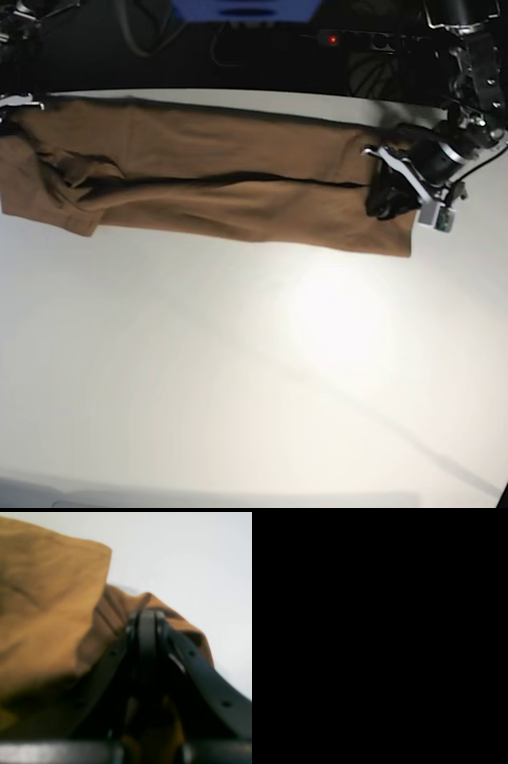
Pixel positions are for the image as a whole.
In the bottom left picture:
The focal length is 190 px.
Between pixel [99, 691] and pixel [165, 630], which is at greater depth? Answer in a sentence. Comparing pixel [99, 691] with pixel [165, 630], the object at greater depth is pixel [165, 630].
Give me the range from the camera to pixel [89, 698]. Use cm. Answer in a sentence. The photo places pixel [89, 698] at a depth of 6.2 cm.
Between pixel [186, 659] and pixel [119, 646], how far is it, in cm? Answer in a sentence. The direct distance between pixel [119, 646] and pixel [186, 659] works out to 3.1 cm.
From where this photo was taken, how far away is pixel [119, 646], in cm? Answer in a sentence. In this image, the depth of pixel [119, 646] is roughly 8.9 cm.
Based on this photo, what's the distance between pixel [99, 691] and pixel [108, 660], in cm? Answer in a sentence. Measured point to point, pixel [99, 691] and pixel [108, 660] are 1.8 cm apart.
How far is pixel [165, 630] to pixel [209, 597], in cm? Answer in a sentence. A string stretched from pixel [165, 630] to pixel [209, 597] would measure 10.3 cm.
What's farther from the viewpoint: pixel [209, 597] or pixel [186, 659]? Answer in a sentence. Looking at pixel [209, 597] and pixel [186, 659], the one further back is pixel [209, 597].
